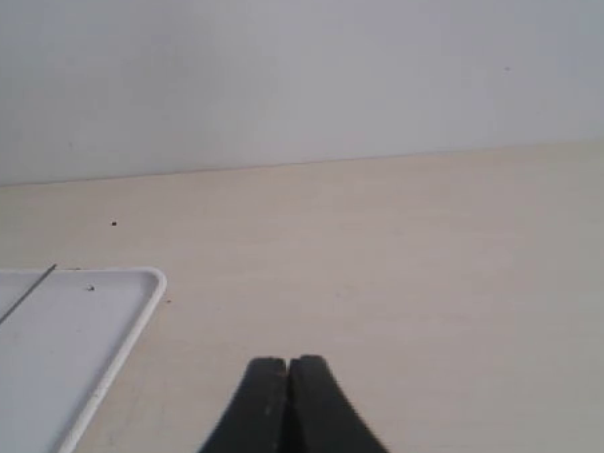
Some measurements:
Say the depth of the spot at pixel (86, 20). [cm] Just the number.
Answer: 62.4
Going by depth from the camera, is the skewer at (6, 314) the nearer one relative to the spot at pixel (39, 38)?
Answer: yes
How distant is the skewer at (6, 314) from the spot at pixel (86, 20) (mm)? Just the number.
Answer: 295
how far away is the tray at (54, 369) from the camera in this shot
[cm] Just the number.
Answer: 43.4
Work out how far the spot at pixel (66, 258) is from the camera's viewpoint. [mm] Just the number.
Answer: 561
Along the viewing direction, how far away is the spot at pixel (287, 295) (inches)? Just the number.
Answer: 19.1
